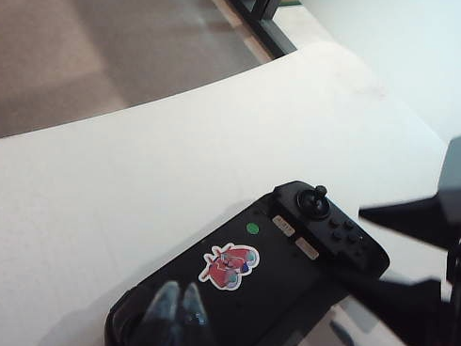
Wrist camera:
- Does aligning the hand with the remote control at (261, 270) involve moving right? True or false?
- True
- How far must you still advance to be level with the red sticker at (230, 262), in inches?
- 6.7 in along the approach axis.
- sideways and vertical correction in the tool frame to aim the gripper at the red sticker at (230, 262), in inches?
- To center the red sticker at (230, 262) on the tool axis, the gripper moves 0.6 in right and 6.4 in down.
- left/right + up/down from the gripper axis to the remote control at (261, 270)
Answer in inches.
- The gripper should go 1.5 in right and 6.7 in down.
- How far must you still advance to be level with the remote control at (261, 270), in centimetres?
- 16.9 cm.
